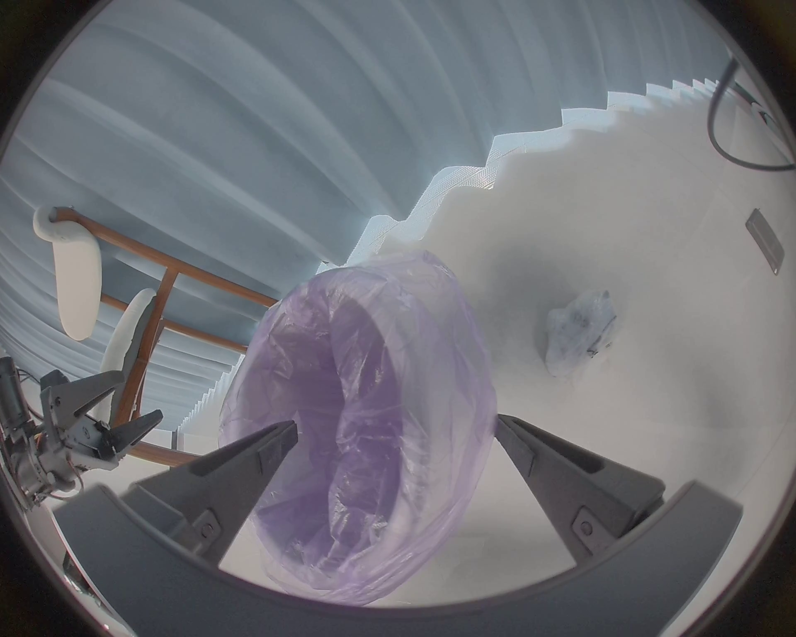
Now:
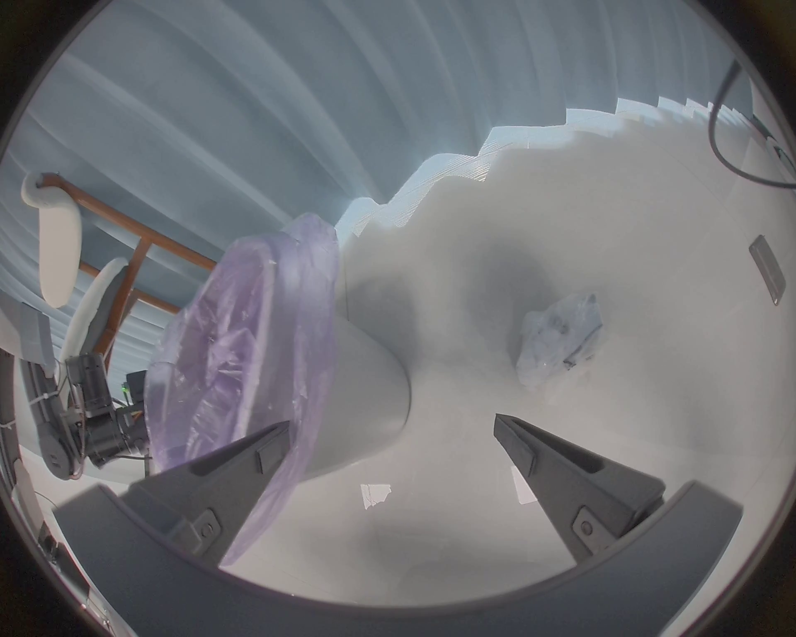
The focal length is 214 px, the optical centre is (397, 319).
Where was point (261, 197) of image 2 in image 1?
[284, 222]
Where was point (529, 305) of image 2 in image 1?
[549, 304]
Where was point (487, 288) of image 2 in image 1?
[509, 292]
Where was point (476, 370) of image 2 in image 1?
[507, 368]
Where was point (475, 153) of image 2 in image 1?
[483, 164]
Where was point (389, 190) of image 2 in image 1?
[405, 206]
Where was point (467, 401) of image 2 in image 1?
[501, 397]
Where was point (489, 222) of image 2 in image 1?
[504, 229]
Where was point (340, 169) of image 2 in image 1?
[356, 189]
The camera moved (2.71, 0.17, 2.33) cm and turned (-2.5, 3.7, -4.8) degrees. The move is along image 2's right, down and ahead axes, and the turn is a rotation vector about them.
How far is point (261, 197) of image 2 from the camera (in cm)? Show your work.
In image 1: (284, 222)
Lens distortion: too large to triangulate
Depth by eye: about 35.5 cm
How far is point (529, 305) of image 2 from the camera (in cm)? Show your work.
In image 1: (549, 304)
Lens distortion: too large to triangulate
Depth by eye: about 25.2 cm
